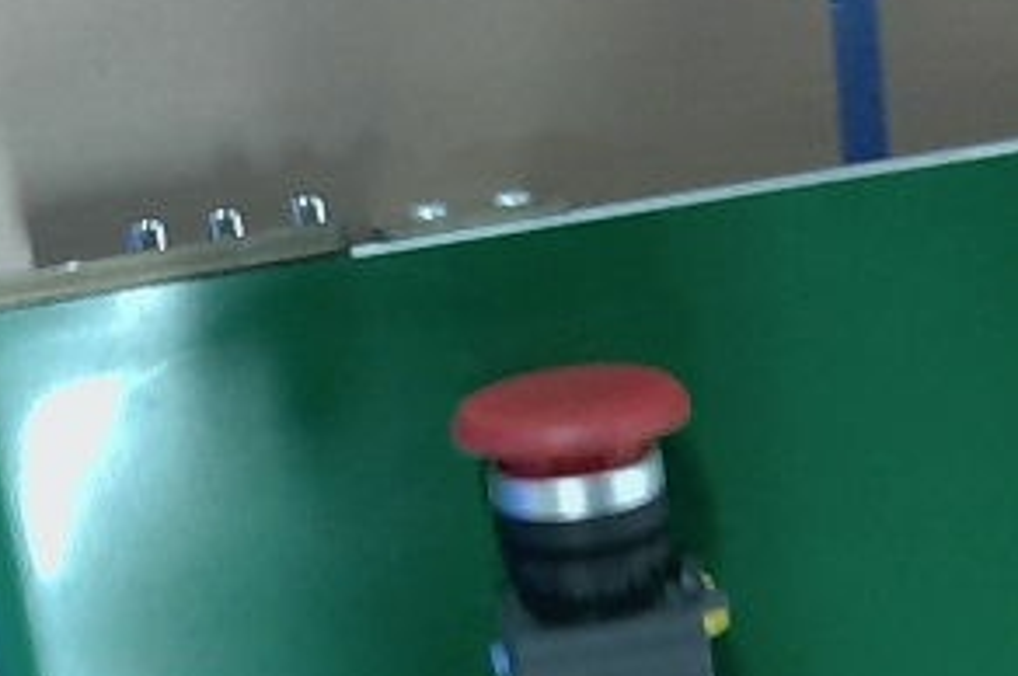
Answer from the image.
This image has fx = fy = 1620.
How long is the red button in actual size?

Approx. 0.04 m.

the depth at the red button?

Approx. 0.27 m.

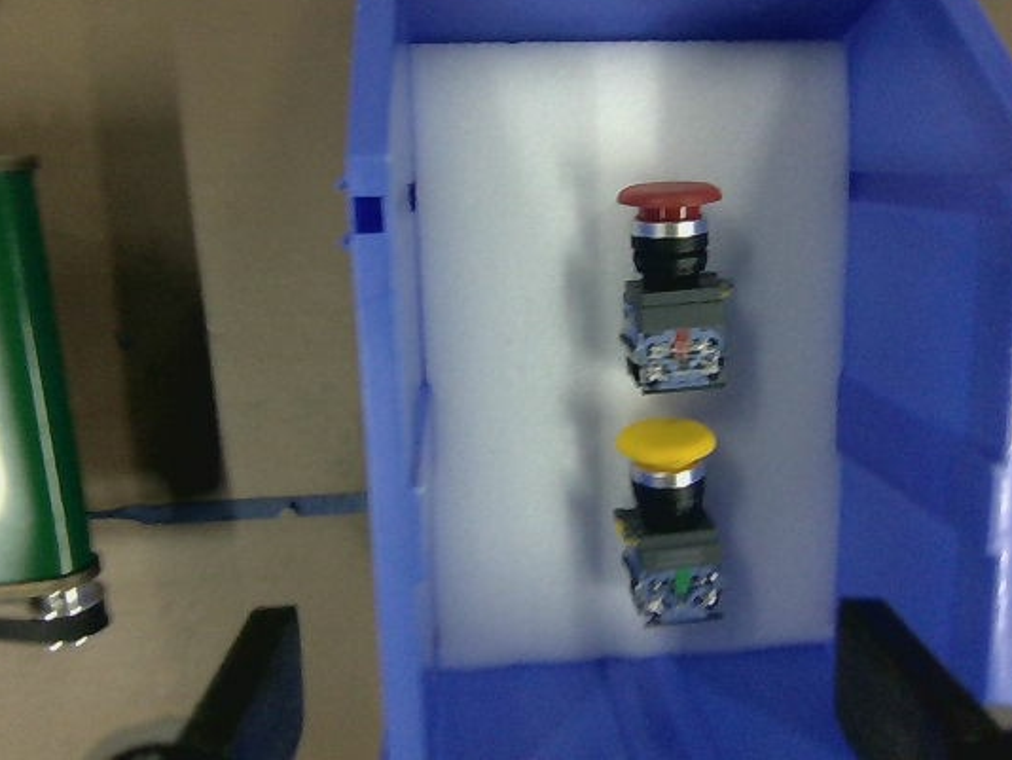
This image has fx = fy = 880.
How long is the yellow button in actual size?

Approx. 0.04 m.

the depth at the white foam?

Approx. 0.34 m.

